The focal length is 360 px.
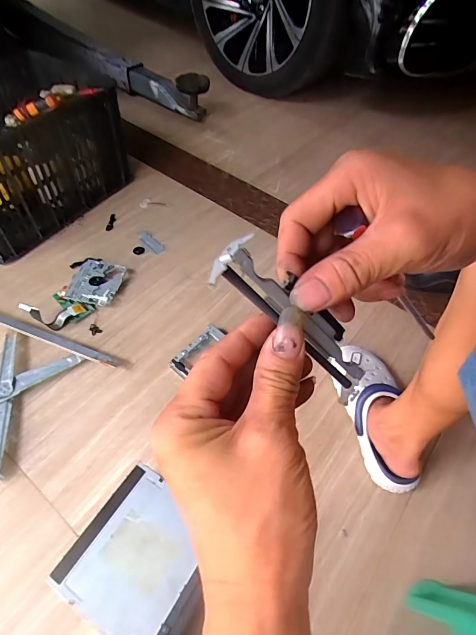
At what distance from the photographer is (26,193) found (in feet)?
2.886

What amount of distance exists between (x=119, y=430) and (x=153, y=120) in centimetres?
123.6

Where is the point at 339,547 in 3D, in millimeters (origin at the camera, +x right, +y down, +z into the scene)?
(170, 385, 607)

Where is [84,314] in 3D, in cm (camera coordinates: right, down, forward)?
(-35.9, -0.6, 84.5)

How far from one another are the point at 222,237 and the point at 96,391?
538 mm

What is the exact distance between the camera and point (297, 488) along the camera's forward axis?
0.156 metres

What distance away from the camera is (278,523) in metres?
0.148

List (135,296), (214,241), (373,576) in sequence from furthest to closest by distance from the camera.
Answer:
(214,241)
(135,296)
(373,576)

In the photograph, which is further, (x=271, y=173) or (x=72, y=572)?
(x=271, y=173)

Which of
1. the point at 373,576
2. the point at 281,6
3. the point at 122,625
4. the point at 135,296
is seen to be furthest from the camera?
the point at 281,6

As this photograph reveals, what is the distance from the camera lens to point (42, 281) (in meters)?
0.917

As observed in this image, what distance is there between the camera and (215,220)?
108.2 cm

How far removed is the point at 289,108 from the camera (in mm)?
1398

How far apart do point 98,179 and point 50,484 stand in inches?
31.86

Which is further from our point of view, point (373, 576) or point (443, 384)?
point (373, 576)

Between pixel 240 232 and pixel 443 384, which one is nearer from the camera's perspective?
pixel 443 384

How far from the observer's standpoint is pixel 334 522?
24.82 inches

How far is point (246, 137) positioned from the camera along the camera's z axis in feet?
4.687

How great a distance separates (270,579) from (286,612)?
0.043ft

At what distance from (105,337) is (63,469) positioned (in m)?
0.281

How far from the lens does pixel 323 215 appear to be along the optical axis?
19.9 cm

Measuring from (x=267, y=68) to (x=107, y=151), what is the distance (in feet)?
2.643

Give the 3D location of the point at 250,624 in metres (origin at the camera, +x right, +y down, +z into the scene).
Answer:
(0.005, 0.115, 0.136)
